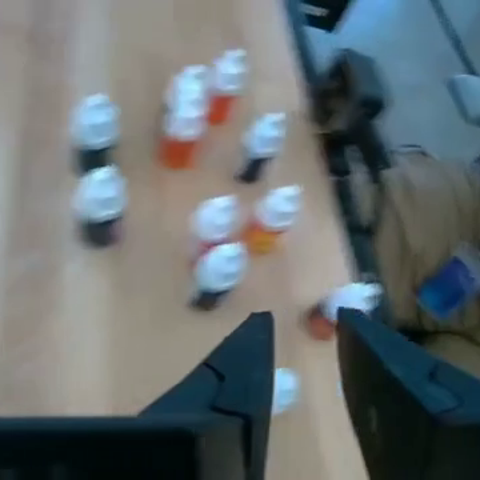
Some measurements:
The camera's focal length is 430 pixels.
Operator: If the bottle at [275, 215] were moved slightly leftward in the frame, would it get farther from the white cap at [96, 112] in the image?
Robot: No
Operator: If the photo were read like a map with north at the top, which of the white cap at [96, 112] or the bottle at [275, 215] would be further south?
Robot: The bottle
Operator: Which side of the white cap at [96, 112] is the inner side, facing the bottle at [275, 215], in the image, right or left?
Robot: Right
